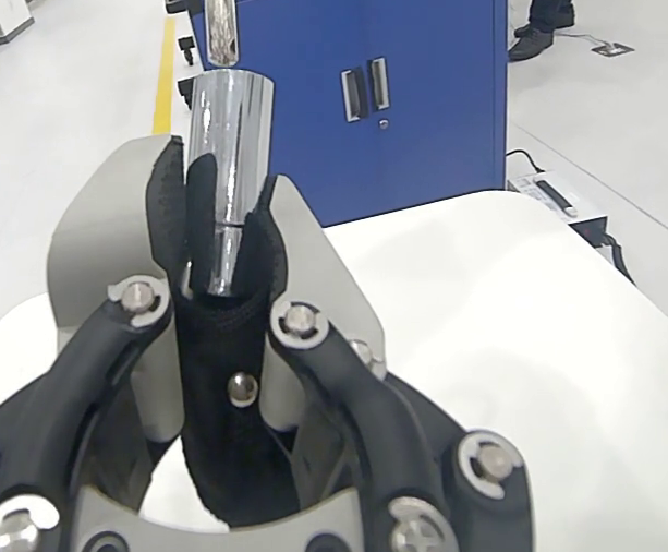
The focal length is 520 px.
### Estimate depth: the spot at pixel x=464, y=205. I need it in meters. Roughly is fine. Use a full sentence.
From where the picture was taken, the spot at pixel x=464, y=205 is about 0.59 meters away.

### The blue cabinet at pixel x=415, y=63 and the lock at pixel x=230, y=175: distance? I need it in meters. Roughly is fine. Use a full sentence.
distance from the blue cabinet at pixel x=415, y=63 to the lock at pixel x=230, y=175 is roughly 1.07 meters

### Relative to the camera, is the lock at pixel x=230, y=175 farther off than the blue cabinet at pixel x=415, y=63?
no

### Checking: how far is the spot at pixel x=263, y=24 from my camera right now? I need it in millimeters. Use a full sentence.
In this image, the depth of the spot at pixel x=263, y=24 is roughly 938 millimeters.

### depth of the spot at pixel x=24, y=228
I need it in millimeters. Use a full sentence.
From the viewpoint of this photo, the spot at pixel x=24, y=228 is 1890 millimeters away.

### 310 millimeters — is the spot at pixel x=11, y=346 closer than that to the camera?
no

